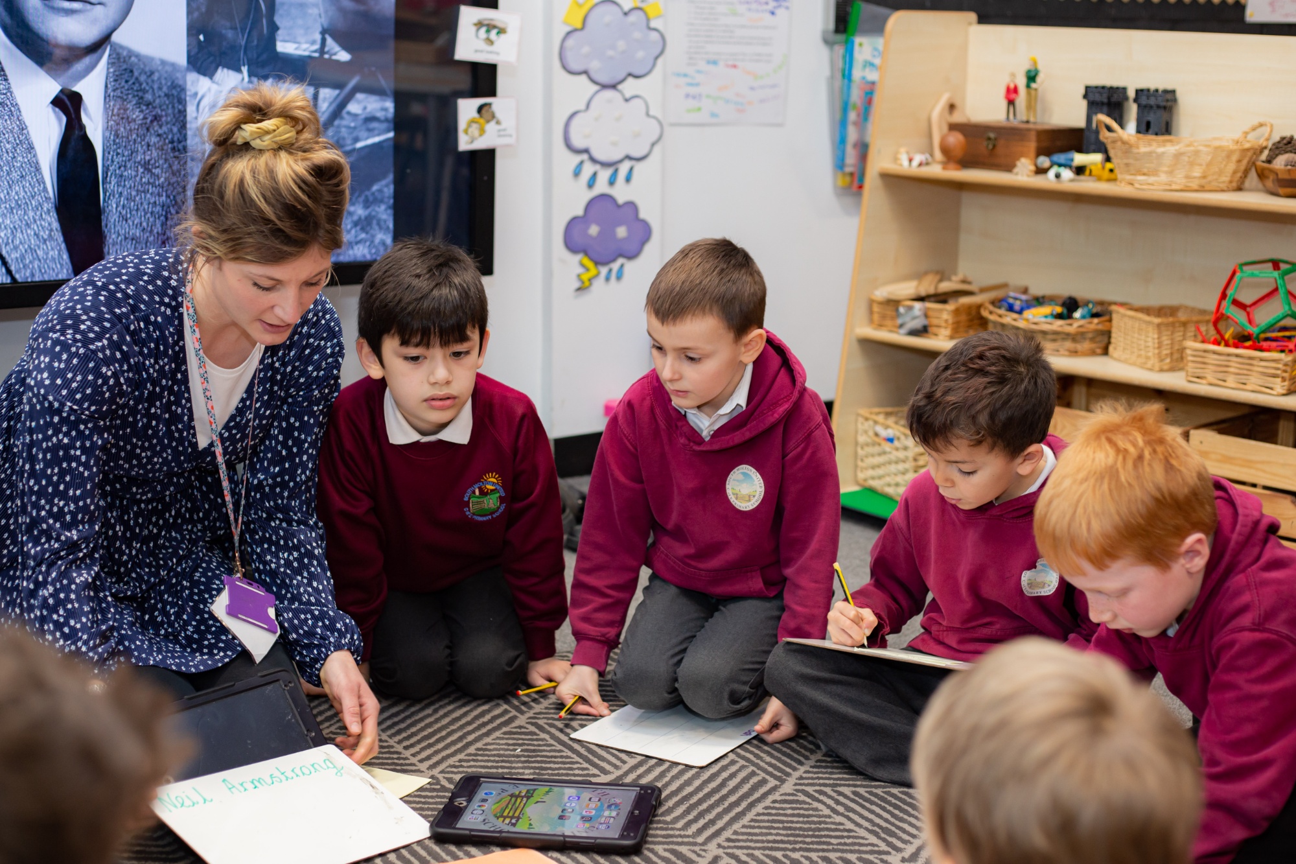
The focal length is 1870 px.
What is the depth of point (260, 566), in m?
2.325
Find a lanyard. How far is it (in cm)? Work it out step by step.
Pixel: (212, 415)
Opposite edges: (189, 268), (241, 576)
Apparent span = sqrt((241 - 189)**2 + (576 - 268)**2) = 312 px
Physical span ~ 36.8 cm
Depth = focal length * physical span / apparent span = 1870 * 36.8 / 312 = 220.6 cm
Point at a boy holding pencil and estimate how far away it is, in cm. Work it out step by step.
Pixel: (704, 503)
Opposite edges: (672, 706), (739, 251)
Apparent span = sqrt((739 - 672)**2 + (706 - 251)**2) = 460 px
Physical span ~ 59.5 cm
Depth = focal length * physical span / apparent span = 1870 * 59.5 / 460 = 241.9 cm
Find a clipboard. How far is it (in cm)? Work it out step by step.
Pixel: (889, 654)
Opposite edges: (783, 640), (971, 667)
Apparent span = sqrt((971 - 783)**2 + (667 - 640)**2) = 190 px
Physical span ~ 21.5 cm
Depth = focal length * physical span / apparent span = 1870 * 21.5 / 190 = 211.6 cm
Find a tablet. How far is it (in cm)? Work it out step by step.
Pixel: (545, 813)
Opposite edges: (439, 813), (652, 813)
Apparent span = 652 - 439 = 213 px
Physical span ~ 24.2 cm
Depth = focal length * physical span / apparent span = 1870 * 24.2 / 213 = 212.5 cm
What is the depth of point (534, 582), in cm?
253.0
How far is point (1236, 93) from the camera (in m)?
3.037
